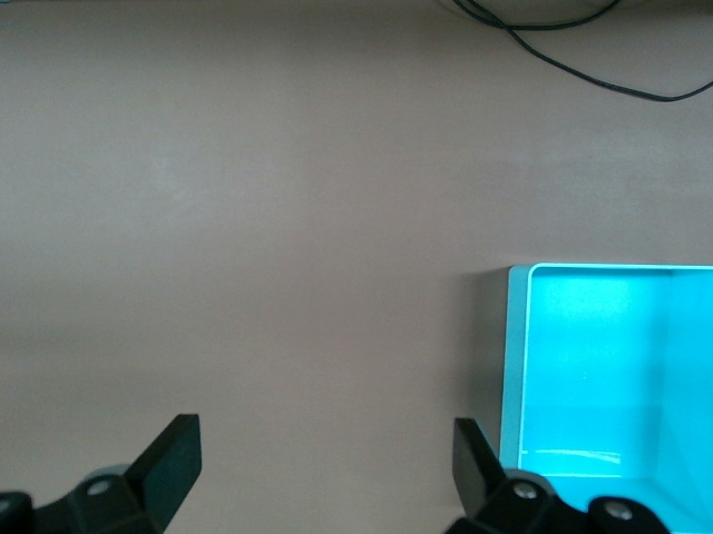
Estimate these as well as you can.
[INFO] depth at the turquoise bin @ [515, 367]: 536 mm
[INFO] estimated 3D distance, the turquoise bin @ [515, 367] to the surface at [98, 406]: 583 mm
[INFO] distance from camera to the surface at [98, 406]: 618 mm
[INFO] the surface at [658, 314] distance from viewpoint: 585 mm
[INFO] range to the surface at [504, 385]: 585 mm
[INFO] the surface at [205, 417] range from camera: 615 mm
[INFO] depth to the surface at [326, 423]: 611 mm
